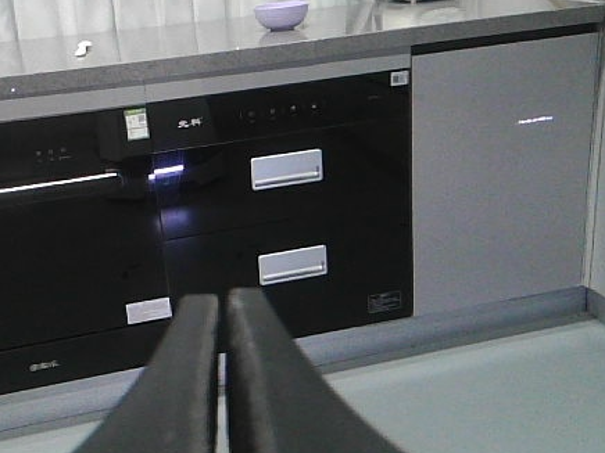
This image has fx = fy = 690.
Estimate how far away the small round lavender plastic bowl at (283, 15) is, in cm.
156.3
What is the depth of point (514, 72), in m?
1.552
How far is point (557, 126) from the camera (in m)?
1.615
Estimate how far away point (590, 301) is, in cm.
180.6
